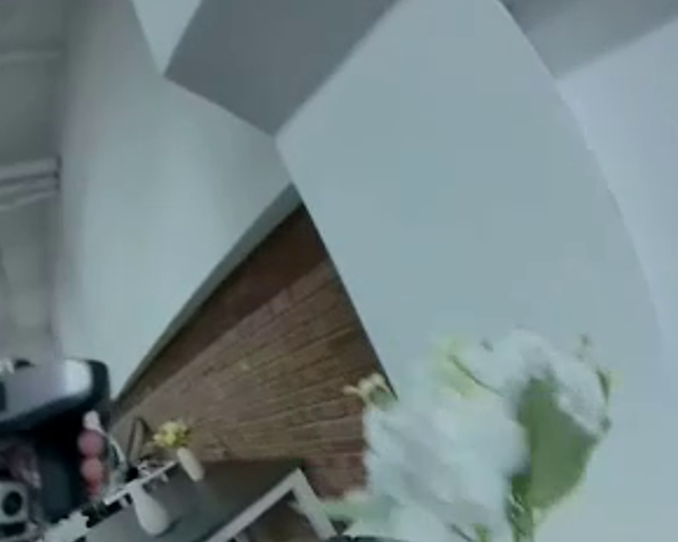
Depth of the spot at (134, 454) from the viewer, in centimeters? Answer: Close to 235.0 centimeters.
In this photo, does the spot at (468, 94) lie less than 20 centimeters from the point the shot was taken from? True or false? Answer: false
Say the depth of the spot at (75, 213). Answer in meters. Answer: Close to 1.807 meters.
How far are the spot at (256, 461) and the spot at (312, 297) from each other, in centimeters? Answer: Estimated: 89.2 centimeters.
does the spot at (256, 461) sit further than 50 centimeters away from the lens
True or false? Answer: true
